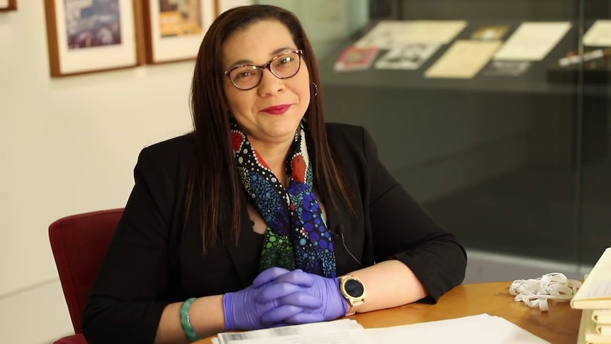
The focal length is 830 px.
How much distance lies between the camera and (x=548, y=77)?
13.1 ft

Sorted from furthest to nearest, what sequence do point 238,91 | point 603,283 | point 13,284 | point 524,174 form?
1. point 524,174
2. point 13,284
3. point 238,91
4. point 603,283

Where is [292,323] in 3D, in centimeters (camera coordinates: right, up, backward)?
(-3, -29, -160)

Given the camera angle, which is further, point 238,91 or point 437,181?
point 437,181

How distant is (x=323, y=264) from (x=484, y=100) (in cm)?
252

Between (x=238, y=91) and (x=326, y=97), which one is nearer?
(x=238, y=91)

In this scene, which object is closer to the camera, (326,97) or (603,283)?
(603,283)

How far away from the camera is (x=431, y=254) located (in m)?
1.89

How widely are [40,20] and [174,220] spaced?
1.90m

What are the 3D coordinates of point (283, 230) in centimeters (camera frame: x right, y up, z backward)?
(-5, -13, -188)

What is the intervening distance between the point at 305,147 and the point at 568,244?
246cm

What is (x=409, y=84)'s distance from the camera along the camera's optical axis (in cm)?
442

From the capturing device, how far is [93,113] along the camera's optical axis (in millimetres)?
3680

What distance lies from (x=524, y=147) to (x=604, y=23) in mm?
696

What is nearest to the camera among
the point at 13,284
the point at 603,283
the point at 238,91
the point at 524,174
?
the point at 603,283

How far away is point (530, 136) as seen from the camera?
4.07m

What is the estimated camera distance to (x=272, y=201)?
1883mm

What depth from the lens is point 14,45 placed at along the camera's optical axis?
10.8 feet

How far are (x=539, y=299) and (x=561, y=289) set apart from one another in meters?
0.06

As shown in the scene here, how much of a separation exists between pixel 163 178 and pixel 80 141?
1870mm

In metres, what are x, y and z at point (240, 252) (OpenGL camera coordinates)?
(-0.14, -0.18, -1.85)

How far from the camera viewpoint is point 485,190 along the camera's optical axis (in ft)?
14.0

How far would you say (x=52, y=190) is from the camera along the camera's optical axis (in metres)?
3.52
